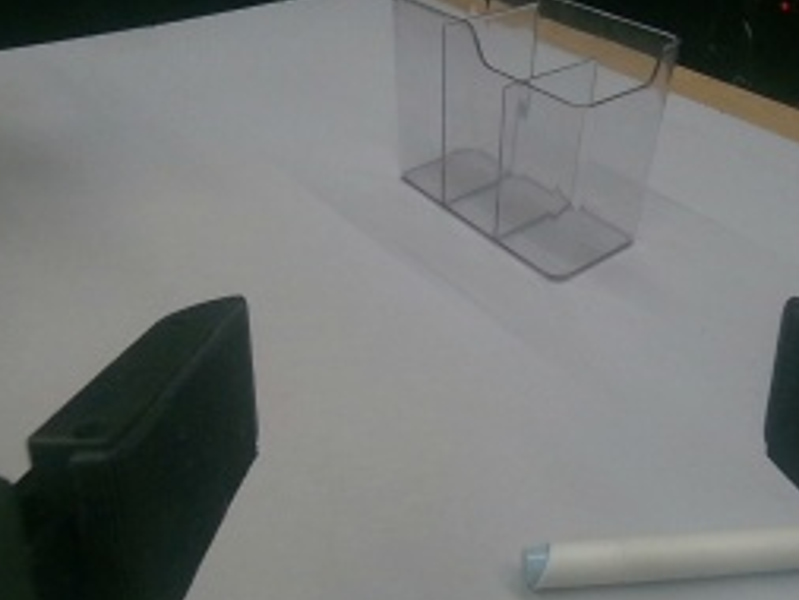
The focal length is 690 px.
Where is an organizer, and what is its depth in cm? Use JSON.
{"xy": [532, 115], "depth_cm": 27.8}
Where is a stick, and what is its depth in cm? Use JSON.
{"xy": [690, 560], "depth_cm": 20.1}
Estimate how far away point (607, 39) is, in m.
0.301
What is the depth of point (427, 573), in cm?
20.0
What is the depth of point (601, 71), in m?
0.312
